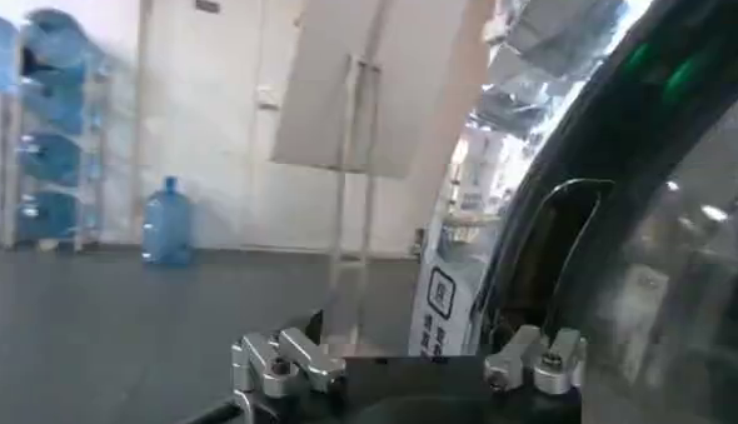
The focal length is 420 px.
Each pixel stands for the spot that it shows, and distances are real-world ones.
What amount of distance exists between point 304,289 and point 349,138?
1.023 metres

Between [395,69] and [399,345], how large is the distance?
3.350 ft

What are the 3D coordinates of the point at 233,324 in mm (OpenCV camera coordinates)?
(-505, 420, 1553)

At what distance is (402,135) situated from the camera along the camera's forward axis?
5.246 ft

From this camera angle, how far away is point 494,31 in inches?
74.19

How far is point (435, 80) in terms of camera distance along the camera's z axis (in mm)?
1600

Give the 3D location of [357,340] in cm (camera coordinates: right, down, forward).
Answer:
(-4.1, 46.1, 147.4)

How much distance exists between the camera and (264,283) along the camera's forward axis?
220.5cm

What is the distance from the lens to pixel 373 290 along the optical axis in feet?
7.566

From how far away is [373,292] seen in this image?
2.277 meters

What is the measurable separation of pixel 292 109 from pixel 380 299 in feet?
3.921

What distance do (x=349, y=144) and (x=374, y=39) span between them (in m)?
0.355

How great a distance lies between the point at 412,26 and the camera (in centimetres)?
145.5

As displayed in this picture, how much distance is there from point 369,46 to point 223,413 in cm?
115.4

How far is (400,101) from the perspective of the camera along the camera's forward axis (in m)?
1.540

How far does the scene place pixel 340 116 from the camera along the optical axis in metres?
1.408

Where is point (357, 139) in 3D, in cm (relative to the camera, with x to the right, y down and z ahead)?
(-4.1, -25.6, 147.9)
